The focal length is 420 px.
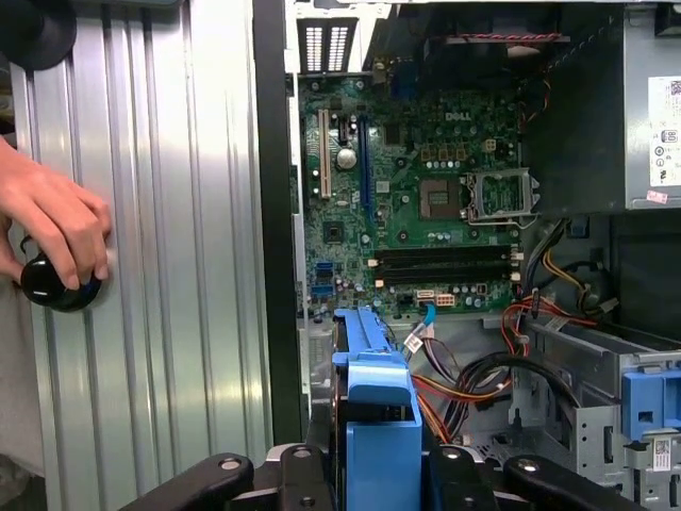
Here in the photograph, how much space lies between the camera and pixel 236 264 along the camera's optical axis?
1.444ft

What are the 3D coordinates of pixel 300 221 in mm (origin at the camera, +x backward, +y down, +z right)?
(-278, -26, -26)

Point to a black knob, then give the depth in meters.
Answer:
(53,286), 0.380 meters

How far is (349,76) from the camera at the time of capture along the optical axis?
422mm

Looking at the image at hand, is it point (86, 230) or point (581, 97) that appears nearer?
point (581, 97)

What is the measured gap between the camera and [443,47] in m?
0.297

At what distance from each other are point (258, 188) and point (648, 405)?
380mm

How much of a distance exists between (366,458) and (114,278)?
40.1 cm

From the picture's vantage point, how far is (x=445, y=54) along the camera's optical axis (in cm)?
30.9

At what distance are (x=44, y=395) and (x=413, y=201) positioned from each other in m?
0.431

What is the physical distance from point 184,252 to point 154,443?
20.6 cm

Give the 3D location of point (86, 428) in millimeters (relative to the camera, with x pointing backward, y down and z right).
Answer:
(-437, 176, -267)

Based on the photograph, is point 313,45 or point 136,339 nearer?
point 313,45

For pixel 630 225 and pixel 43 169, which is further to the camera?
pixel 630 225

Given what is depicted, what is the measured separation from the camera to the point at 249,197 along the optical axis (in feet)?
1.437

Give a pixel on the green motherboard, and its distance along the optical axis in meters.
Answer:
(426, 202), 0.432 meters

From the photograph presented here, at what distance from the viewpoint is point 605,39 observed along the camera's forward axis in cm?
31.0

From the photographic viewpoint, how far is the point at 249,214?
0.439 metres

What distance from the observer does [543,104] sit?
15.60 inches
